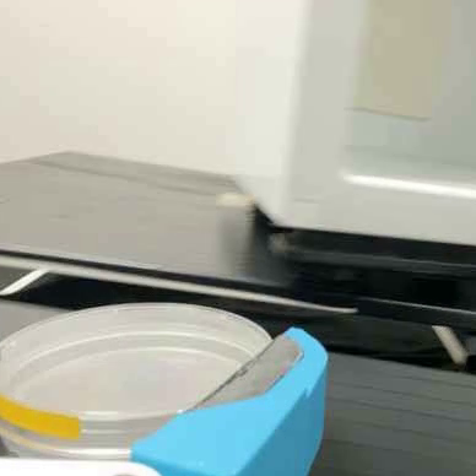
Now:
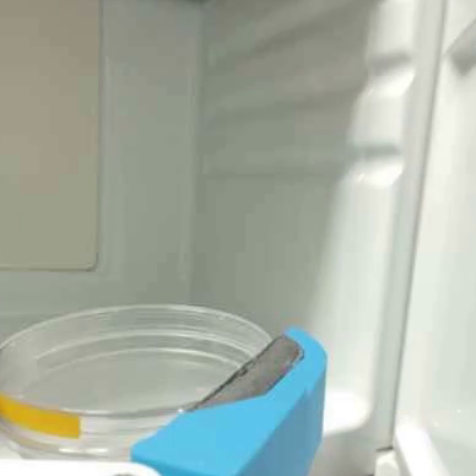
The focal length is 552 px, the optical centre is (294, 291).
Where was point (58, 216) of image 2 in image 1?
[410, 68]
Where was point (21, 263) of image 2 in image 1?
[378, 102]
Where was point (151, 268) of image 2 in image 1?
[466, 119]
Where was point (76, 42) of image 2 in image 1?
out of view
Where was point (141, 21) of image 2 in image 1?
out of view
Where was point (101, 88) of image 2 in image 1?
out of view
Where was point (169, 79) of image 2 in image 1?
out of view
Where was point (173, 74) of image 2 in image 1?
out of view
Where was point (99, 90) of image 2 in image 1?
out of view
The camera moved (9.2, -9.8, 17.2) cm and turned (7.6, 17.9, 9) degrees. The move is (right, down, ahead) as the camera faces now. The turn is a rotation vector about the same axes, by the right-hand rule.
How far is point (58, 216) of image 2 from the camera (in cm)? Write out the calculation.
In image 1: (410, 68)
Lens distortion: small
Without the rotation = (410, 68) rotated by (-7.6, -17.9, -9) degrees = (206, 149)
Shift in x = 206 - 58 = 148 px
Pixels from centre = 206 - 294 = -88 px
Depth = (focal length * move right - pixels from centre * move ahead) / shift = (552 * 9.2 - (-88) * 17.2) / 148 = (5078.4 - (-1513.6)) / 148 = 6592 / 148 = 44.5 cm
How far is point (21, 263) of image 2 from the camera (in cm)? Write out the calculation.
In image 1: (378, 102)
Lens distortion: small
Without the rotation = (378, 102) rotated by (-7.6, -17.9, -9) degrees = (180, 183)
Shift in x = 180 - 21 = 159 px
Pixels from centre = 180 - 294 = -114 px
Depth = (focal length * move right - pixels from centre * move ahead) / shift = (552 * 9.2 - (-114) * 17.2) / 159 = (5078.4 - (-1960.8)) / 159 = 7039.2 / 159 = 44.3 cm
